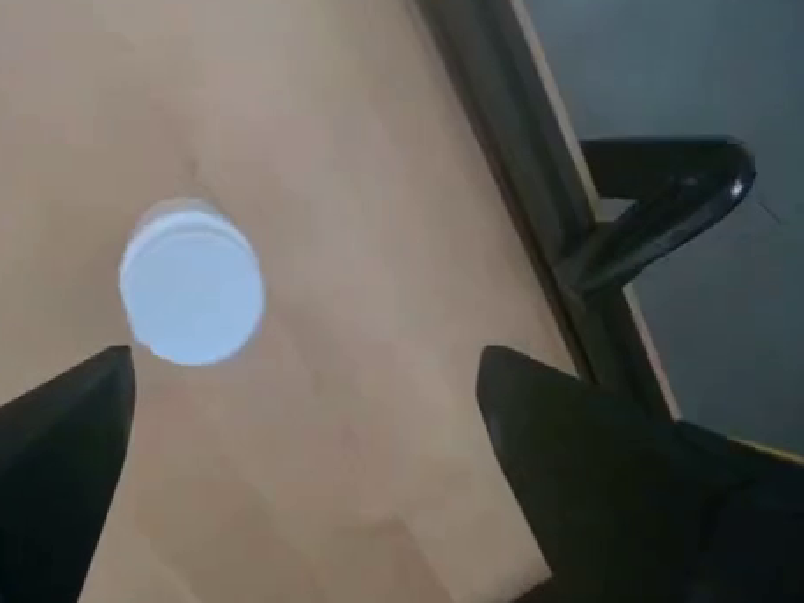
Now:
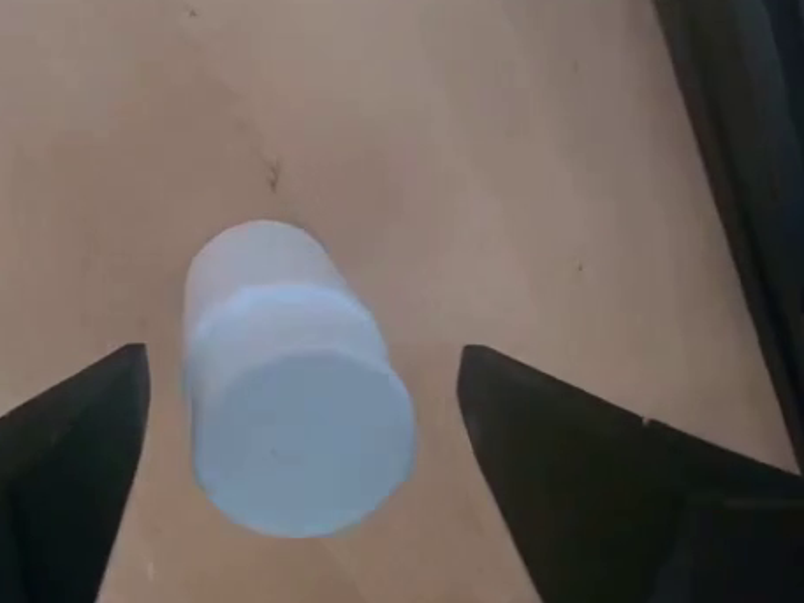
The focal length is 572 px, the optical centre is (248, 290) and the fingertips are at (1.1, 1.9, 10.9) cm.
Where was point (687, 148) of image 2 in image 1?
[481, 169]
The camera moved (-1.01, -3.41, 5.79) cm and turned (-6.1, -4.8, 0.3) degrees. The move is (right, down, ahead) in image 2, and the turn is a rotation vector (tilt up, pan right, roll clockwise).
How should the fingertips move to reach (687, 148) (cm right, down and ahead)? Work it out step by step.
Match in image 1: (481, 169)
Lens distortion: small
With the camera's turn undone = (481, 169) rotated by (6.1, 4.8, -0.3) degrees = (546, 96)
Parallax in x = 546 − 687 = -141 px
Pixels from centre = 546 − 248 = 298 px
Depth = (focal length × move right − pixels from centre × move ahead) ÷ parallax = (572 × (-1.01) − 298 × 5.79) ÷ (-141) = (-577.72 − 1725.42) ÷ (-141) = -2303.14 ÷ (-141) = 16.3 cm
Right of the camera ≈ 12.7 cm
Down from the camera ≈ -4.1 cm
Offset = (right, down, depth) − fingertips = (12.7, -4.1, 16.3) − (1.1, 1.9, 10.9) = (11.6, -6.0, 5.4) cm
Between the fingers? no
